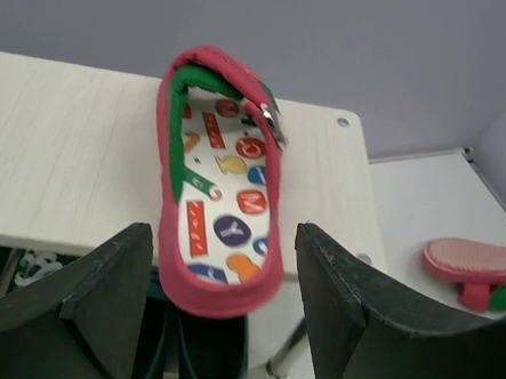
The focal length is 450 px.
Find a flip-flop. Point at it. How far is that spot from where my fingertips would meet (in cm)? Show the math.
Where the fingertips would meet: at (223, 228), depth: about 14.9 cm
Flip-flop: at (221, 136), depth: about 36.2 cm
Ahead = object depth - fingertip depth = 36.2 - 14.9 = 21.3 cm
Right of the fingertips: about -1.0 cm
Down from the fingertips: about -5.1 cm
Distance = sqrt(ahead^2 + right^2 + down^2) = sqrt(21.3^2 + (-1.0)^2 + (-5.1)^2) = 21.9 cm
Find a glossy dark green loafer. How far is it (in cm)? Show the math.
Pixel: (213, 345)
Edge pixels: (179, 373), (246, 373)
Size in the image = 246 - 179 = 67 px
True size: about 7.0 cm
Depth = focal length * true size / size in the image = 450 * 7.0 / 67 = 47.0 cm
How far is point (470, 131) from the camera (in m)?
0.96
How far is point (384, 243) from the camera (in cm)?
79.8
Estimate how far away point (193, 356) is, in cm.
47.2
